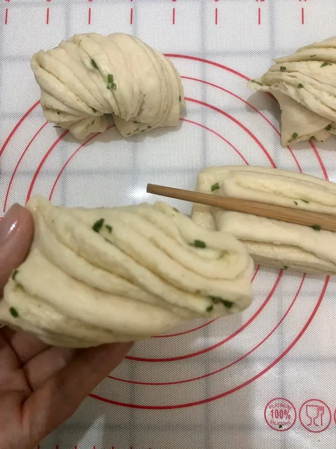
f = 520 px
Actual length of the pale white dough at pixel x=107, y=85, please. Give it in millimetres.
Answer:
85
